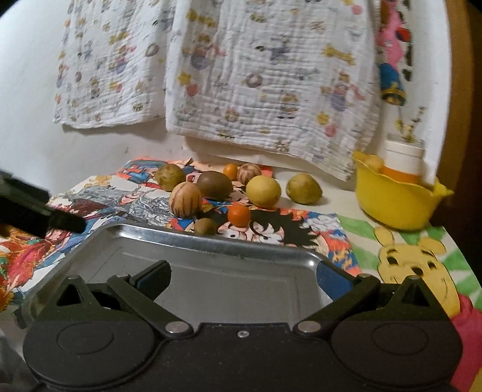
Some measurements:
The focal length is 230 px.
Prompt: Now determine: the grey metal tray or the striped melon at (186, 199), which is farther from the camera?
Response: the striped melon

Prompt: how wide would u say the striped melon at (186, 199) is
No need to be exact. Spell it out.
Response: five centimetres

Prompt: How wide must the gripper open to fit around the yellow-green fruit at (263, 189)? No need to be exact. Spell it out.
Response: six centimetres

Prompt: Quick one: depth of the yellow-green fruit at (263, 189)? No need to be exact. Spell it out.
Response: thirty-seven centimetres

